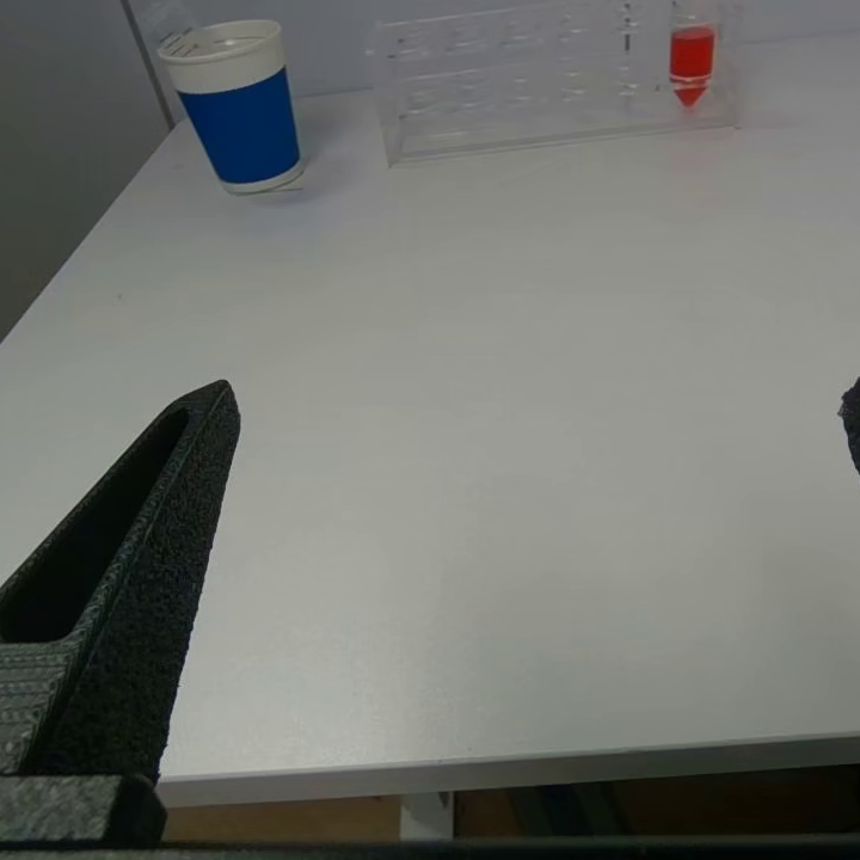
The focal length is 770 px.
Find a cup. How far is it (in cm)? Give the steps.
Location: (226, 63)
Endpoints: (189, 115), (291, 99)
Apparent span = sqrt((291 - 189)^2 + (115 - 99)^2) = 103 px
True span: about 6.6 cm
Distance = focal length * true span / apparent span = 770 * 6.6 / 103 = 49.3 cm
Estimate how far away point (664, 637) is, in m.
0.237
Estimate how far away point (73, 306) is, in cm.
44.1
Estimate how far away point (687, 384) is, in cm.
32.4
